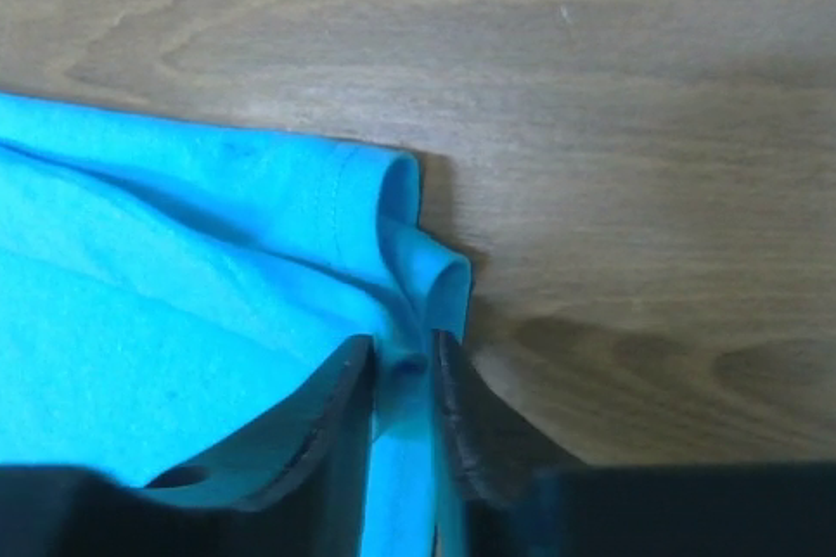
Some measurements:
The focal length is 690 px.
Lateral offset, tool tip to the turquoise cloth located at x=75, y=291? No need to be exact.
Left: 0.11 meters.

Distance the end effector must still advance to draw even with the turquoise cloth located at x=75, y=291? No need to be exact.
0.05 meters.

